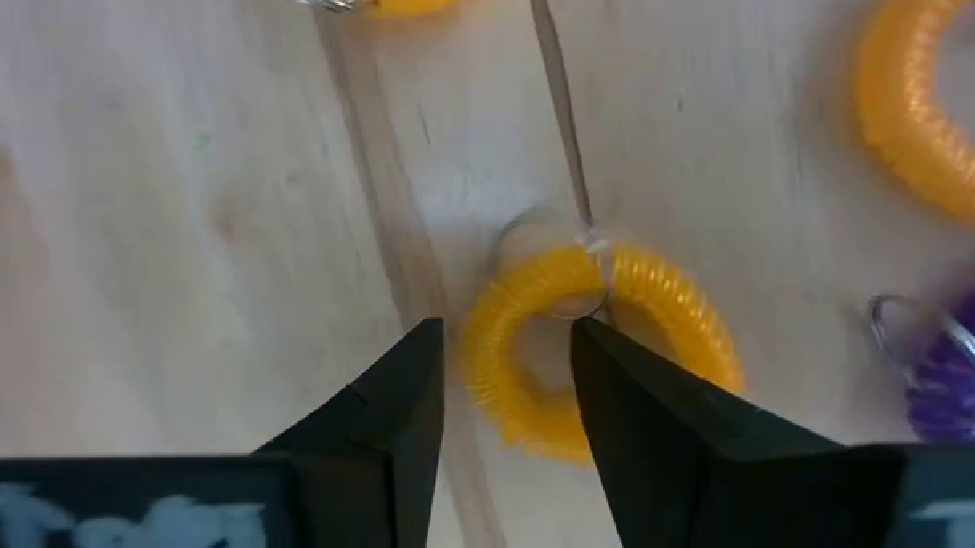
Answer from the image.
- Scanning the camera image from right to left, does the purple spring keychain at (943, 374) show up earlier than the gripper?
A) yes
B) no
- A
- If the purple spring keychain at (943, 374) and the orange coil at (533, 414) traded places in a tray, with the orange coil at (533, 414) moving to where the purple spring keychain at (943, 374) is, which way in the image would the orange coil at (533, 414) move, right or left?
A) left
B) right
- B
- Scanning the photo from top to bottom, which of the purple spring keychain at (943, 374) or the orange spring keychain at (932, 157) would you reach last?
A) the orange spring keychain
B) the purple spring keychain
- B
- Placing a thin print of this photo face down on a lightbox and looking down through the paper, which side would the orange spring keychain at (932, 157) appear on: right or left?
A) left
B) right
- A
- Left or right: which direction should I push the orange spring keychain at (932, 157) to close its gap with the photo's centre line?
A) left
B) right
- A
